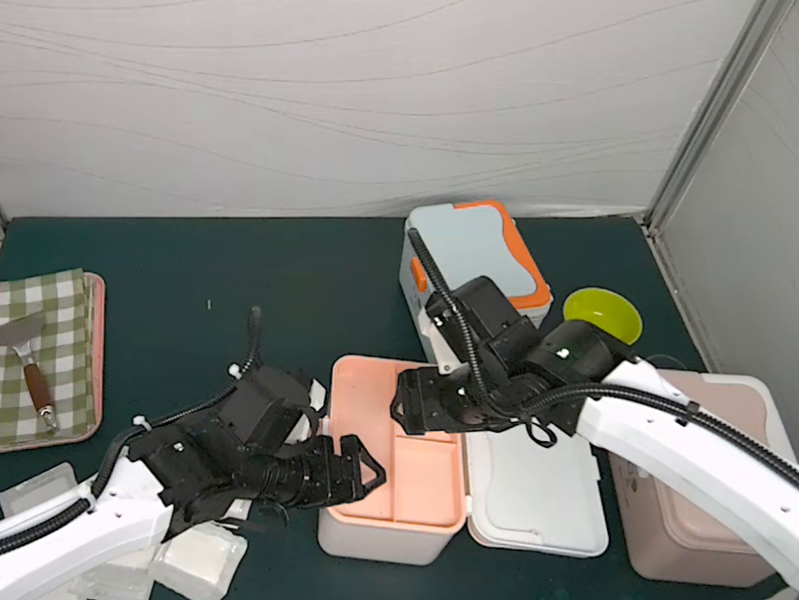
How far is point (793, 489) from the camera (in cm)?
45.3
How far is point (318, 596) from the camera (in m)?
0.836
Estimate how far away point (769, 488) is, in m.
0.461
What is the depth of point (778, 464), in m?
0.459
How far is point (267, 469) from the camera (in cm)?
65.3
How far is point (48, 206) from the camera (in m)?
1.250
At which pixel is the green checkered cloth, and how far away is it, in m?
(65, 351), 1.050 m
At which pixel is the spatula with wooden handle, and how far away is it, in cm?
(28, 328), 108.2 cm
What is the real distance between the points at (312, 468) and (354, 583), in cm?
24.2
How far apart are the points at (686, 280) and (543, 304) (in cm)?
43.9
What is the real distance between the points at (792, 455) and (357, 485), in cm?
51.4
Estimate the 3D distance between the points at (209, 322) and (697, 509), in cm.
75.6
